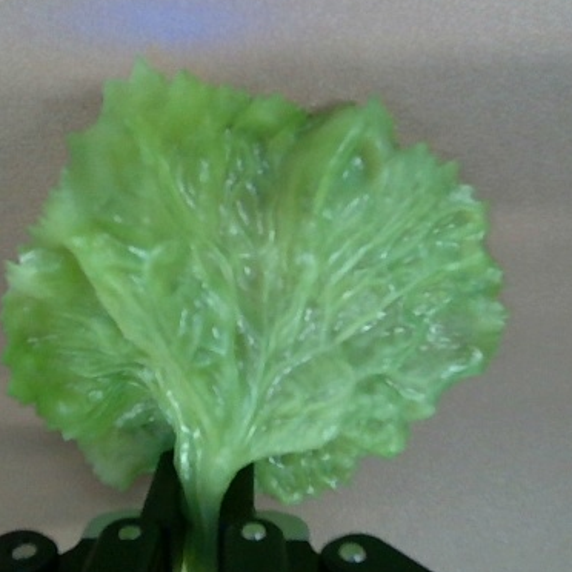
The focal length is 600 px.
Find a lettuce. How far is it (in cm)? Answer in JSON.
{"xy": [252, 280], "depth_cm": 12.4}
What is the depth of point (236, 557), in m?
0.106
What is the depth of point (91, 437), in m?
0.141
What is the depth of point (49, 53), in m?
0.118
